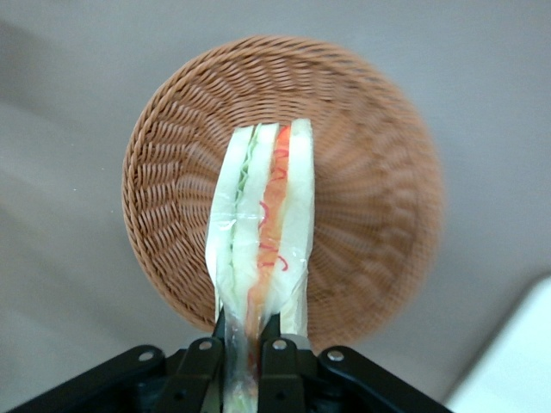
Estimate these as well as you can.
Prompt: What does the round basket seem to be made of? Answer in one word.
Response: Wicker

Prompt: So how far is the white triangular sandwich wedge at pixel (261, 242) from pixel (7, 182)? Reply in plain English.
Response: Pixel (7, 182) lies at a distance from the white triangular sandwich wedge at pixel (261, 242) of about 41.6 centimeters.

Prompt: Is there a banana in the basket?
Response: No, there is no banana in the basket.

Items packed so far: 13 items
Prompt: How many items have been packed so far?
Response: 13 items

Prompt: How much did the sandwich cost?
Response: Can't tell from the photo.

